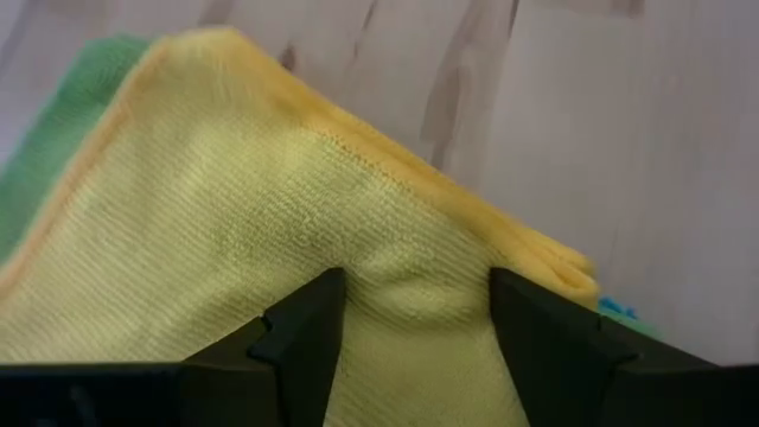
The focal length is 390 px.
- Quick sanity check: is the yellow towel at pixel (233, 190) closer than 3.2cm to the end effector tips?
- no
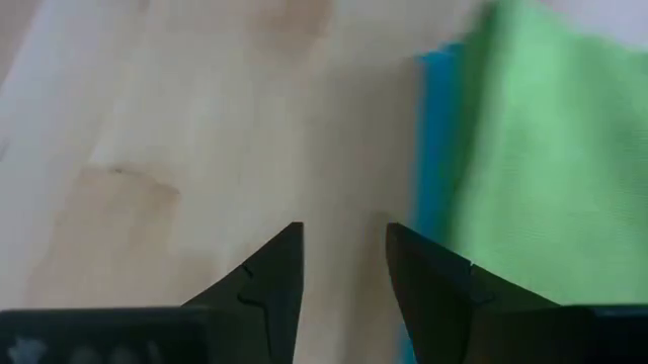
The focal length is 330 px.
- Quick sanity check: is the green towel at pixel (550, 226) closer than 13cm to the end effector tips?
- yes
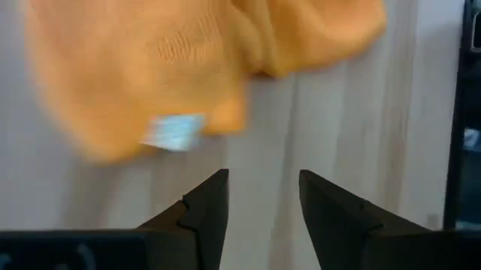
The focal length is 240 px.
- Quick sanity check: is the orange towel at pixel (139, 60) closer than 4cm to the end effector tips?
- no
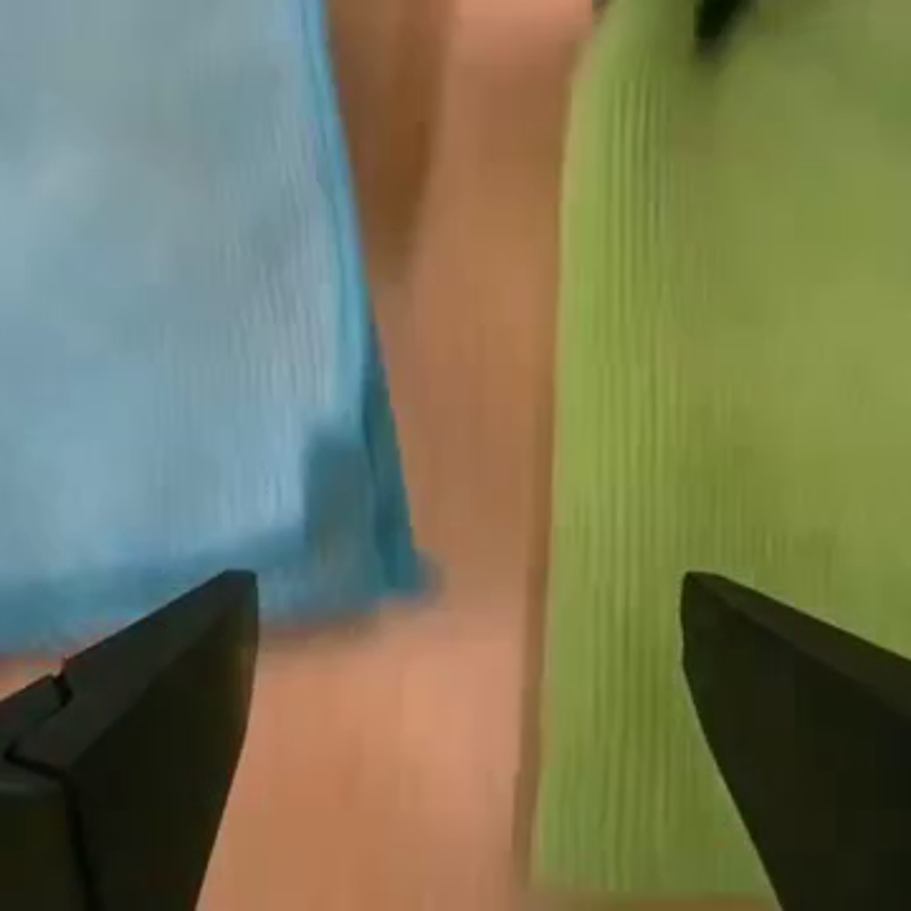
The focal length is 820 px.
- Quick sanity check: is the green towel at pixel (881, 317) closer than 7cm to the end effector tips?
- no
